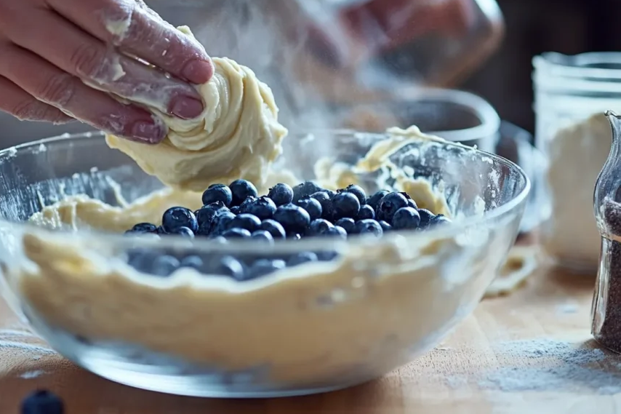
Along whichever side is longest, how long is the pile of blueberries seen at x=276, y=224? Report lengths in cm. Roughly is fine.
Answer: close to 15 centimeters
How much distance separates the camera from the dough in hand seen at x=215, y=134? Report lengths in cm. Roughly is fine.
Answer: It's roughly 67 centimeters from the lens.
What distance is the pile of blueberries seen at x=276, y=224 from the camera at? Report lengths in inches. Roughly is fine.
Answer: The pile of blueberries seen at x=276, y=224 sits about 24 inches away.
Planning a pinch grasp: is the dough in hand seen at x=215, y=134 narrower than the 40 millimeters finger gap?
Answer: no
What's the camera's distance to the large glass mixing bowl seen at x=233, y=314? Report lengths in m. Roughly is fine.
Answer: Roughly 0.54 meters.
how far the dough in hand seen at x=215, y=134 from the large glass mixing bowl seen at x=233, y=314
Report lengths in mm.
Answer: 154 millimeters
